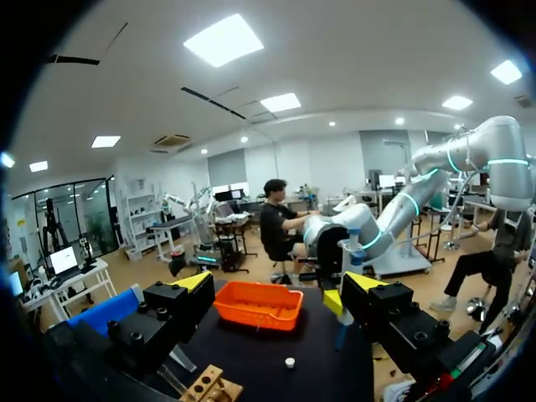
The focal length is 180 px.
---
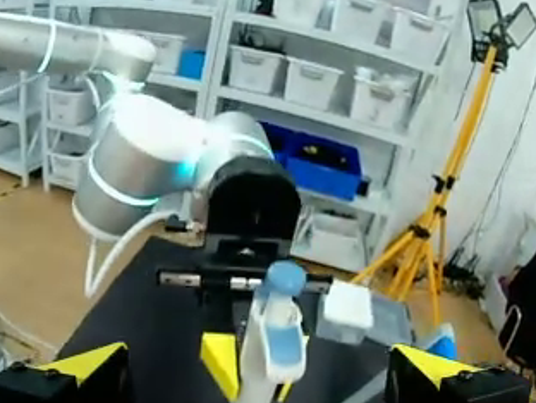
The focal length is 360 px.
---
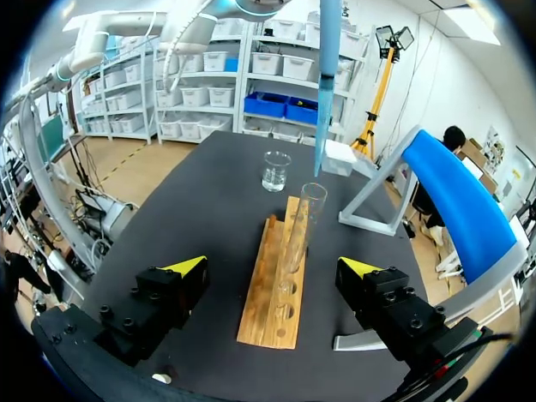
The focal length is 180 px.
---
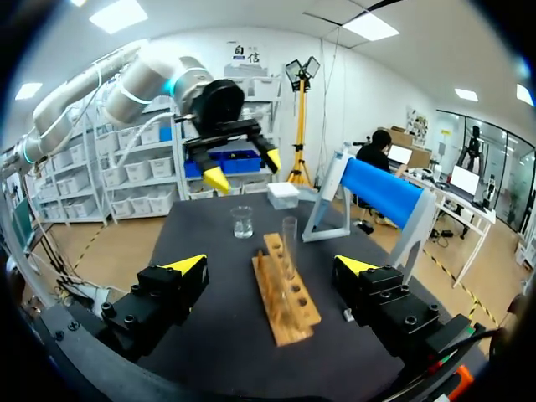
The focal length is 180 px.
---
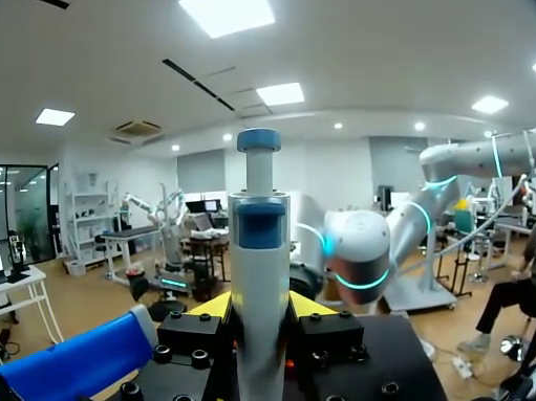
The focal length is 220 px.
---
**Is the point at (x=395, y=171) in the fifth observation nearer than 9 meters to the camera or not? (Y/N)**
Y

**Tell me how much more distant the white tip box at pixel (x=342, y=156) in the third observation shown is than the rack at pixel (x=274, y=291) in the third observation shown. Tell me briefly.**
Something like 0.34 meters.

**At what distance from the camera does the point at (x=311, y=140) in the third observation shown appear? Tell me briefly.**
It's about 1.97 meters away.

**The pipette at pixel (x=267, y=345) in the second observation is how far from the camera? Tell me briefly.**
Looks like 0.16 meters.

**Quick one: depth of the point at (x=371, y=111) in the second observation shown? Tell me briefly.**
1.79 meters from the camera.

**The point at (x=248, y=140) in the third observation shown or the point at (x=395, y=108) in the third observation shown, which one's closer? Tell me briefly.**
That would be the point at (x=248, y=140) in the third observation shown.

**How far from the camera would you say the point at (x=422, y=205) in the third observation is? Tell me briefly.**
Its depth is about 1.16 meters.

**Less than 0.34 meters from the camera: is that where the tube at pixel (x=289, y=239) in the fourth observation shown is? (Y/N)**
Y

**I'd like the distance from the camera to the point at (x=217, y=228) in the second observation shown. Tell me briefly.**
The point at (x=217, y=228) in the second observation shown sits about 0.27 meters away.

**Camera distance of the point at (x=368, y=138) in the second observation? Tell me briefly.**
The point at (x=368, y=138) in the second observation sits about 2.37 meters away.

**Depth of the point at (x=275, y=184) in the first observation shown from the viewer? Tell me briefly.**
I'd estimate 1.83 meters.

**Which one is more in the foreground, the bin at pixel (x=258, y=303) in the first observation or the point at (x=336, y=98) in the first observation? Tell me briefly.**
It looks like the bin at pixel (x=258, y=303) in the first observation is nearer.

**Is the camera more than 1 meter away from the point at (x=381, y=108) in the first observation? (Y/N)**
Y

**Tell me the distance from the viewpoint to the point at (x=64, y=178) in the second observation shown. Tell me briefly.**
Looks like 2.25 meters.

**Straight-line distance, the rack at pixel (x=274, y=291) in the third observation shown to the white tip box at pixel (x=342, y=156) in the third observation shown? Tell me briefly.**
0.48 meters or so.

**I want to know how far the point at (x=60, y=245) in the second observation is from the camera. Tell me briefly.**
1.88 meters, roughly.

